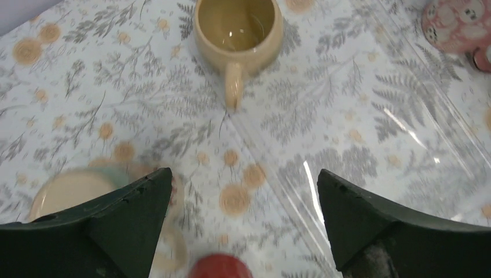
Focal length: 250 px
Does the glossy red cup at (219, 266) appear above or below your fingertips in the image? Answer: In the image, the glossy red cup at (219, 266) is below the fingertips.
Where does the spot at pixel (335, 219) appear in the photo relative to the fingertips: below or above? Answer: The spot at pixel (335, 219) appears below the fingertips in the photo.
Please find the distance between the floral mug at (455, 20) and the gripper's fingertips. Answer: About 327 mm.
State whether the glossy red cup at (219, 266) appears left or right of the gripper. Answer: The answer is left.
